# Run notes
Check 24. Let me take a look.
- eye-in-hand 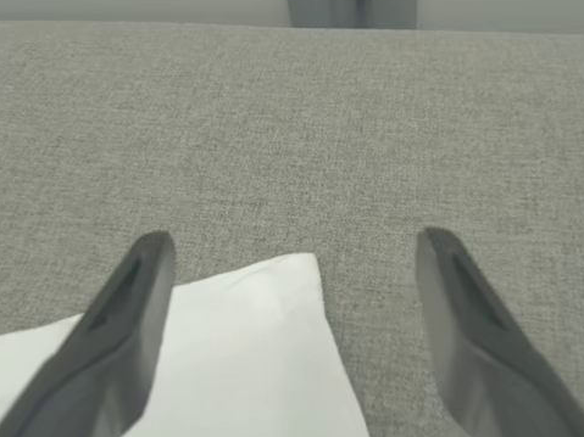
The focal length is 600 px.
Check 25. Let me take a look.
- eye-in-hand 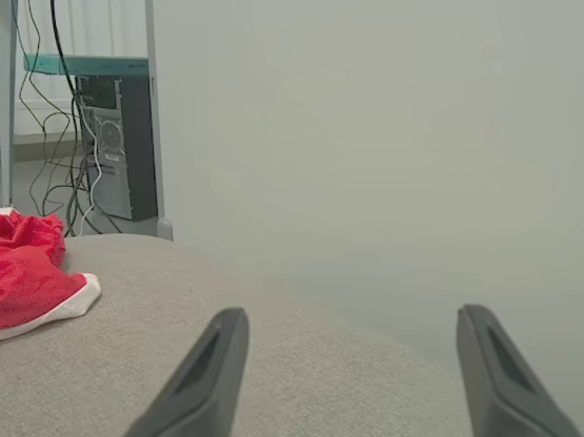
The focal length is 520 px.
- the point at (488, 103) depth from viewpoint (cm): 54.8
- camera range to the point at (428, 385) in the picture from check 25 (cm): 31.4
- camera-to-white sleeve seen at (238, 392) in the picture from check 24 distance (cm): 14.9
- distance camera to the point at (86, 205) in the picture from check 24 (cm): 19.0
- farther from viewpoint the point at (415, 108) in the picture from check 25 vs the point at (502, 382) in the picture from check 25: point at (415, 108) in the picture from check 25
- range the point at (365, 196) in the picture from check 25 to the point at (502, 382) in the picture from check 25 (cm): 60.4
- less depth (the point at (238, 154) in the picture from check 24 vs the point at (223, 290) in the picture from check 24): point at (223, 290) in the picture from check 24
